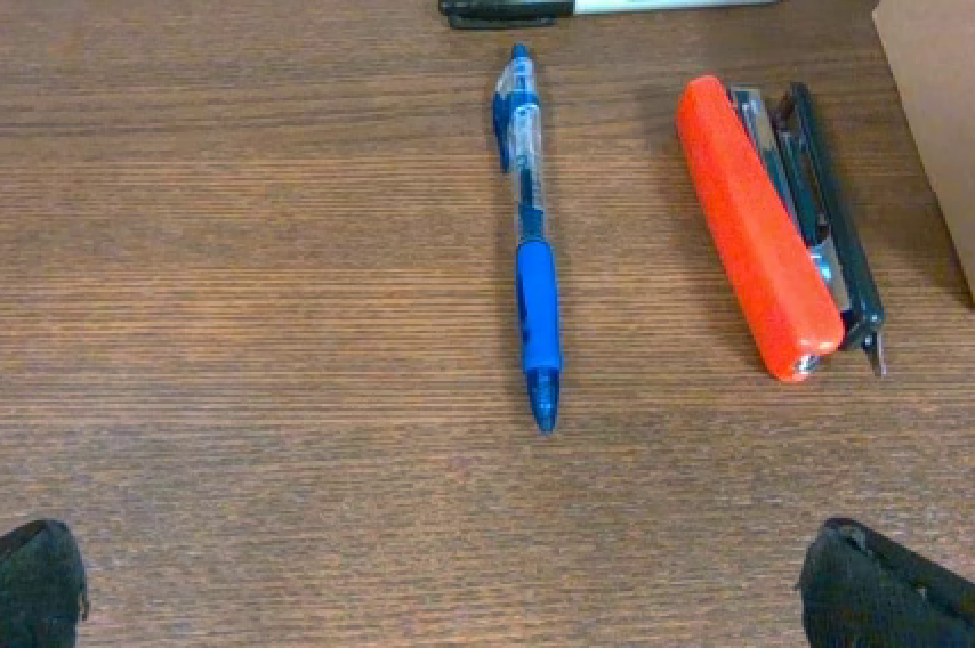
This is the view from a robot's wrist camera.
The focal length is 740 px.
Q1. What's the approach distance from the fingertips to the blue pen near [519, 106], in cm? Round it.
A1. 18

Q2. How much should the hand move in the plane perpendicular to the gripper's axis to point right at the blue pen near [519, 106], in cm? Round it.
A2. right 2, then up 2

